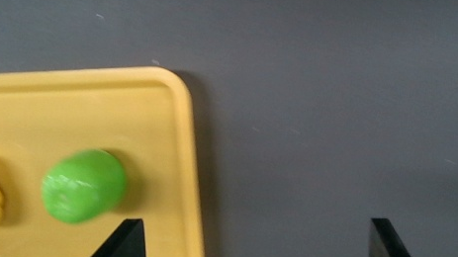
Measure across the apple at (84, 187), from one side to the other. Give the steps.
Physical size ≈ 6.9 cm
Opposite edges: (70, 156), (97, 215)
Apparent size = √((97 − 70)² + (215 − 156)²) = 65 px
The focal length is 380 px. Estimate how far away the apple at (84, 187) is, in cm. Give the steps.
Depth = focal length × physical size ÷ apparent size = 380 × 6.9 ÷ 65 = 40.3 cm
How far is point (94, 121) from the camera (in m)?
0.441
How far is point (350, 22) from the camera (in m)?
0.395
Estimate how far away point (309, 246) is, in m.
0.432
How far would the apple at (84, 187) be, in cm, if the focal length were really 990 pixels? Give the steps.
Depth = focal length × physical size ÷ apparent size = 990 × 6.9 ÷ 65 = 105.1 cm
